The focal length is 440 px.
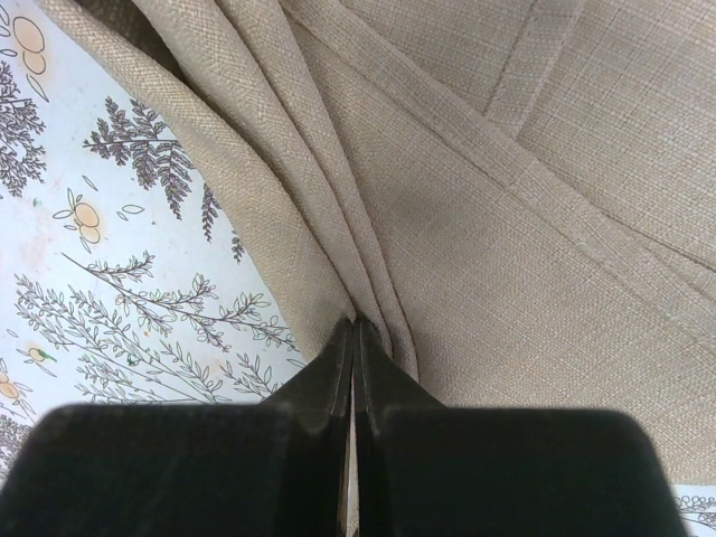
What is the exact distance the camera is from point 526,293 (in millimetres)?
130

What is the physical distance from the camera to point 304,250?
133 mm

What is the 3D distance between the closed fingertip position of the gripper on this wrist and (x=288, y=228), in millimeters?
42

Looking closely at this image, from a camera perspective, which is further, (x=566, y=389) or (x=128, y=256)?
(x=128, y=256)

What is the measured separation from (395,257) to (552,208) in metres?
0.05

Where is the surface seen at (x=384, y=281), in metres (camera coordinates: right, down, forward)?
(0.008, 0.002, 0.136)

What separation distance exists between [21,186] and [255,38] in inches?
4.74

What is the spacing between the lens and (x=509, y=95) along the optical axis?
11.2 cm

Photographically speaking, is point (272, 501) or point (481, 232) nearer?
point (272, 501)

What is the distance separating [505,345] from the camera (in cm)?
13.9

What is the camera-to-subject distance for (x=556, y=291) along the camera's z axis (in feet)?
0.42

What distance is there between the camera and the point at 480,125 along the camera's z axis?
11.4cm

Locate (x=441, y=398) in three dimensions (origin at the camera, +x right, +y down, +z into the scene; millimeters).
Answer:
(29, 44, 154)

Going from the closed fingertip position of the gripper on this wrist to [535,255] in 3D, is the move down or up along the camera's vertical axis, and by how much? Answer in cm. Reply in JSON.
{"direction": "up", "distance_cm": 2.4}

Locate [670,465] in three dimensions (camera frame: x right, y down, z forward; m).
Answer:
(0.101, 0.062, 0.140)

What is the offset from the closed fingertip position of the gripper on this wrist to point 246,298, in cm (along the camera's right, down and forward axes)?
(-4.0, -1.0, 1.5)

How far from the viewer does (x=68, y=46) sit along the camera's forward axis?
13.6 centimetres

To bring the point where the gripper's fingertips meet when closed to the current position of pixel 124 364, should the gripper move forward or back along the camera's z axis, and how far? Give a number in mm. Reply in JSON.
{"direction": "forward", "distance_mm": 49}

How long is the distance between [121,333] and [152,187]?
7.5 centimetres

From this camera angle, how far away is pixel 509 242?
0.12 meters

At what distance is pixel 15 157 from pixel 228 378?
4.58 inches

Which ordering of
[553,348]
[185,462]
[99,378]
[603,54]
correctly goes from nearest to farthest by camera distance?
[185,462], [603,54], [553,348], [99,378]

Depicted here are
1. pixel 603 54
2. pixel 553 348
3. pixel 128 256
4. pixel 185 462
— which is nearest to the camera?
pixel 185 462

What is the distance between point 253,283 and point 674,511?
14.4cm

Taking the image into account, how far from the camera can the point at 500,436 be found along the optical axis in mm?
33

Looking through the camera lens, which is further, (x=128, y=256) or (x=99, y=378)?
(x=99, y=378)

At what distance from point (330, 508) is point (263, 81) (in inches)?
3.87
